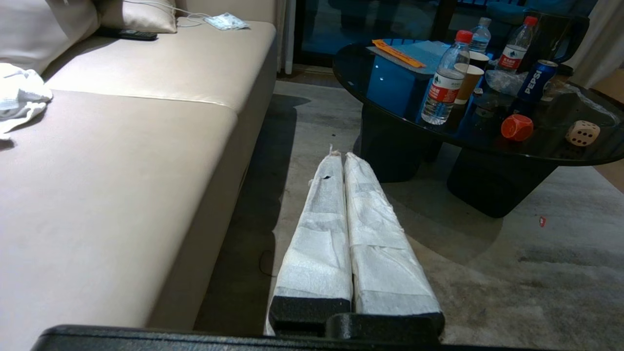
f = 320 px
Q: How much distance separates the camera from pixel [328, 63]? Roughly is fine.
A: It's roughly 2.22 m from the lens.
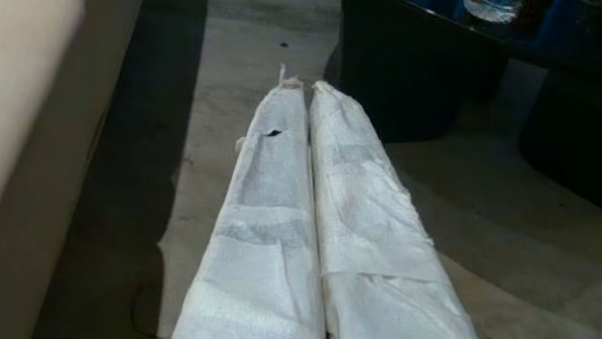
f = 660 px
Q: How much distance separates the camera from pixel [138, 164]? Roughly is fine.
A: It's roughly 1.14 m from the lens.
